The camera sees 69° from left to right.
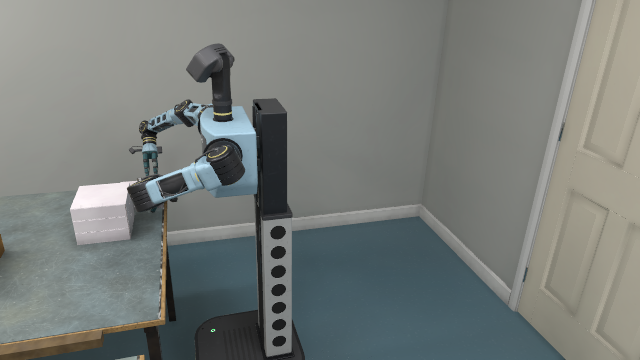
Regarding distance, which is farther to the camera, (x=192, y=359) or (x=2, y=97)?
(x=2, y=97)

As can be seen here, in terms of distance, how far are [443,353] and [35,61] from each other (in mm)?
2587

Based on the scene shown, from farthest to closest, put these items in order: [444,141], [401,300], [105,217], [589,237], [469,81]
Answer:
[444,141] > [469,81] > [401,300] > [589,237] > [105,217]

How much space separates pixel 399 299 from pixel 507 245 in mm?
677

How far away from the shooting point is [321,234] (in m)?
3.303

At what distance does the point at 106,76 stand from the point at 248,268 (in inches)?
54.38

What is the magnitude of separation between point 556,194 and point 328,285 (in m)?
1.326

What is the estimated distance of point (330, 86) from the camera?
2.992 m

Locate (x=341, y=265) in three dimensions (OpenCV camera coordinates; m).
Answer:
(0.136, 0.541, 2.963)

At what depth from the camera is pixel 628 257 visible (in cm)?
190.3

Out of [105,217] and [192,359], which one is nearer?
[105,217]

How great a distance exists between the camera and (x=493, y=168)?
8.817 feet

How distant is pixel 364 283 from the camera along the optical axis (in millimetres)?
2799

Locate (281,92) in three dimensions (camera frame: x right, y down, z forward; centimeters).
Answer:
(-24.0, -54.6, 291.8)

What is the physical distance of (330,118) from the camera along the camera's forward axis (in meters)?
3.081

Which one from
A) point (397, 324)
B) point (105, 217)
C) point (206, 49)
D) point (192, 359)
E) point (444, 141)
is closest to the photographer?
point (206, 49)

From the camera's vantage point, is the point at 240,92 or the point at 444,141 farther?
the point at 444,141

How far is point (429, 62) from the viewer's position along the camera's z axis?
3.117 m

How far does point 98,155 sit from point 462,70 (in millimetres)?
2258

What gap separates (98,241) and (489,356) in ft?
6.083

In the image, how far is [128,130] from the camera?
9.035 ft

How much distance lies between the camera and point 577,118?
2.083 meters

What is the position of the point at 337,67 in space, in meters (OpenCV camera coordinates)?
(0.110, -0.710, 2.954)
